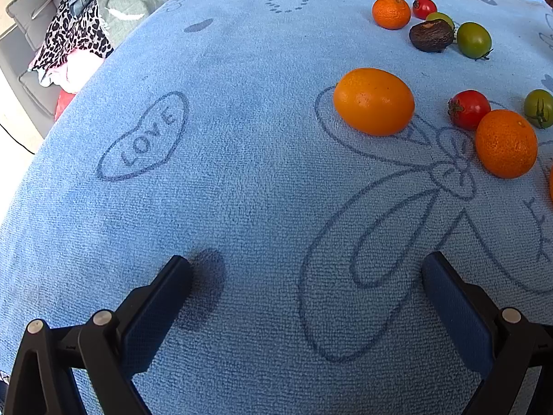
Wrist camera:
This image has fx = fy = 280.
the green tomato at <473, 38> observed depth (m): 0.197
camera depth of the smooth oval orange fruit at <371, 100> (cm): 13.5
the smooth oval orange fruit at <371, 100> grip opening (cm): 4.3
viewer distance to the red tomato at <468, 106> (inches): 5.7
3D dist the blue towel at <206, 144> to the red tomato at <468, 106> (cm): 15.6
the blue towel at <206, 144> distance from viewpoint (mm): 153
